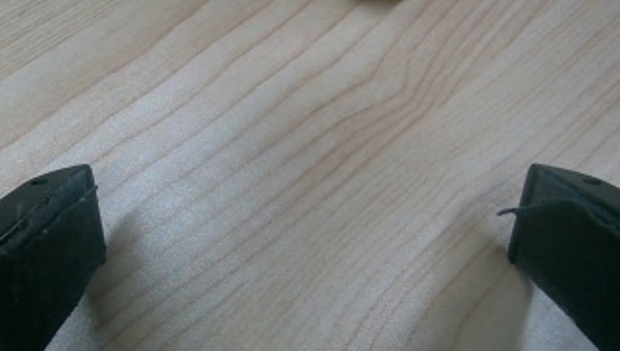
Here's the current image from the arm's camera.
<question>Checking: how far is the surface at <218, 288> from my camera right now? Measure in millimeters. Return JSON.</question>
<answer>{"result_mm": 93}</answer>
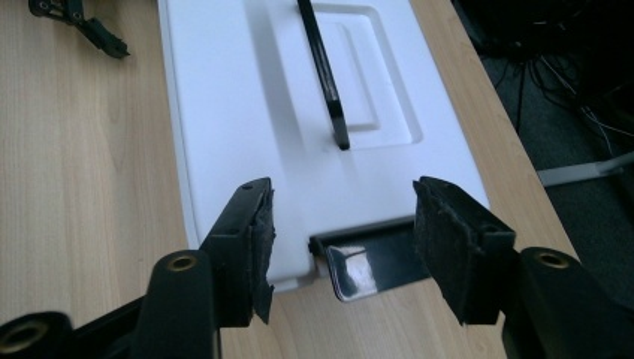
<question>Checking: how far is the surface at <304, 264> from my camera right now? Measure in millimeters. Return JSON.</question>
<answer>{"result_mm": 163}</answer>
